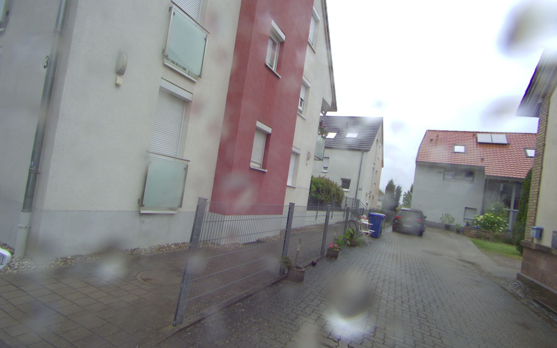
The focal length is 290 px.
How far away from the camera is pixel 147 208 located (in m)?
5.82

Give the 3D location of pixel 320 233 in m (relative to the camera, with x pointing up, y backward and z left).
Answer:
(-1.23, -7.00, -1.00)

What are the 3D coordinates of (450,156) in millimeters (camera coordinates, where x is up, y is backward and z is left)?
(2290, -26582, -15886)

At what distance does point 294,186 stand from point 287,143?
106 inches

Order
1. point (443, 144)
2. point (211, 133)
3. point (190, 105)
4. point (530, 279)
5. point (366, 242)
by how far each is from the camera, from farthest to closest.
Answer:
point (443, 144), point (366, 242), point (530, 279), point (211, 133), point (190, 105)

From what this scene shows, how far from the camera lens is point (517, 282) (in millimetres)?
8169

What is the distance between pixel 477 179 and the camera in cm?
2510

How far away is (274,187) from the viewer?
921 cm

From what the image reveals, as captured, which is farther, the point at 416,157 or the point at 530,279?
the point at 416,157

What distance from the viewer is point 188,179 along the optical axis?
6561 mm

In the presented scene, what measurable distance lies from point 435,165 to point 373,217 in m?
16.6

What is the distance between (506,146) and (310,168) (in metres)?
23.8

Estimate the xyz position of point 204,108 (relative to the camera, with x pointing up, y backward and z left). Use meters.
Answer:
(1.66, -6.73, 1.77)

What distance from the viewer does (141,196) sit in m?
5.49

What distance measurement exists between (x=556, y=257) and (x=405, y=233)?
10.3 metres

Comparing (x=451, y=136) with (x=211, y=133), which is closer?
(x=211, y=133)

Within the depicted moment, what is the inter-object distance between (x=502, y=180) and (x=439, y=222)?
5.81m

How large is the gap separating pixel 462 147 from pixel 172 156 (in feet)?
97.8

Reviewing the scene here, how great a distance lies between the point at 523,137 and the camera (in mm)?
27335

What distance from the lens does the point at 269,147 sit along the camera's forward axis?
8648 millimetres

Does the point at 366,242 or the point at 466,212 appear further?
the point at 466,212

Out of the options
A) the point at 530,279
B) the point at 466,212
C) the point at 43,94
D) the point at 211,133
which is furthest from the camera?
the point at 466,212

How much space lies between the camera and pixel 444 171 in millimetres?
26393
